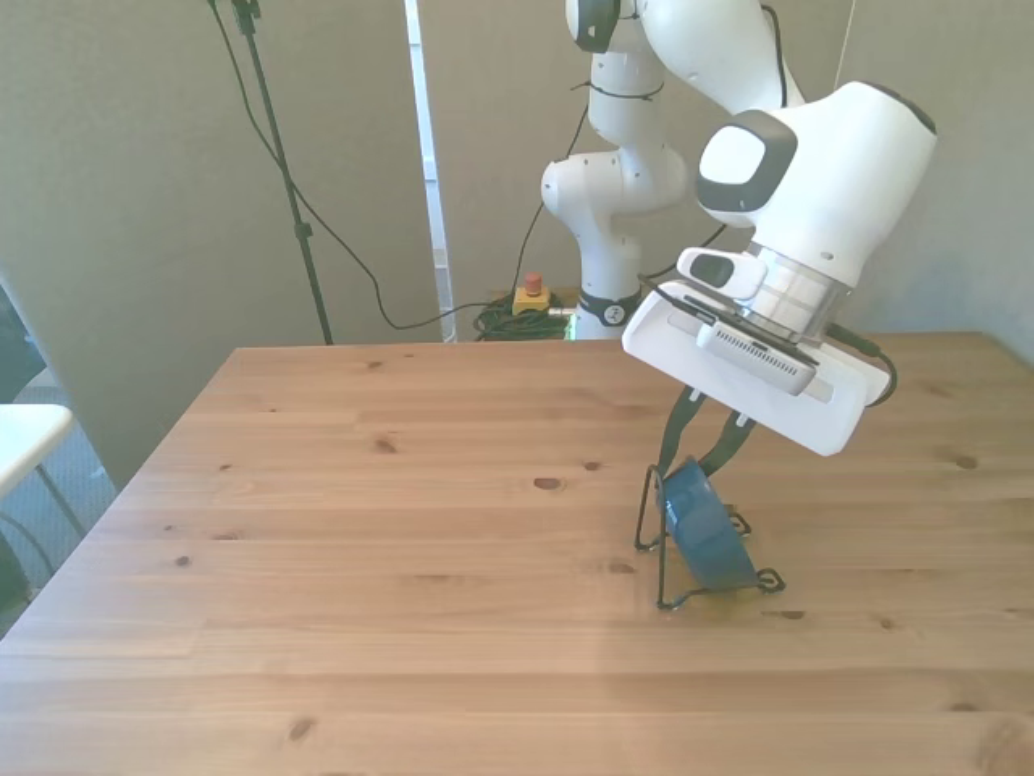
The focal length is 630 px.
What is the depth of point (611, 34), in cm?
77.6
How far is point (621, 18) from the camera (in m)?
0.76
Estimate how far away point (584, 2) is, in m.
0.76
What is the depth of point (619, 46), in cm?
79.8
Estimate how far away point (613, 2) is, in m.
0.73
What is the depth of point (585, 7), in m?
0.76
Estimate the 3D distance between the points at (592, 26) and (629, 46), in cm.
5.7
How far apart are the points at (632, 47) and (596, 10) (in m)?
0.07
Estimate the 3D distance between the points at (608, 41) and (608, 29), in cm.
1.9
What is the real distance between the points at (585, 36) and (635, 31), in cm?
6.1
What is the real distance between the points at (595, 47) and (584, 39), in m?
0.02
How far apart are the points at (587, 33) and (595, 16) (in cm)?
2.4
